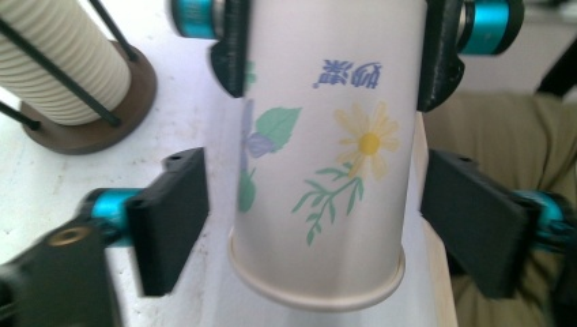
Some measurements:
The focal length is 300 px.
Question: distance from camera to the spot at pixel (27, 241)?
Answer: 0.204 m

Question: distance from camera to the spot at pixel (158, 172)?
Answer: 0.218 m

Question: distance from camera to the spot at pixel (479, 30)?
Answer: 0.081 m

